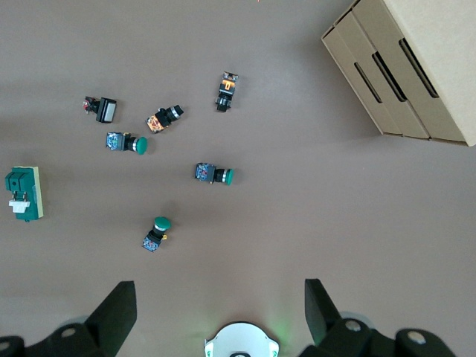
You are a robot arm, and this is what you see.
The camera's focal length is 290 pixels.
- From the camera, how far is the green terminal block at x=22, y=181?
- 61.2 cm
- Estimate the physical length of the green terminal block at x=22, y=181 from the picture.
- 12.1 cm
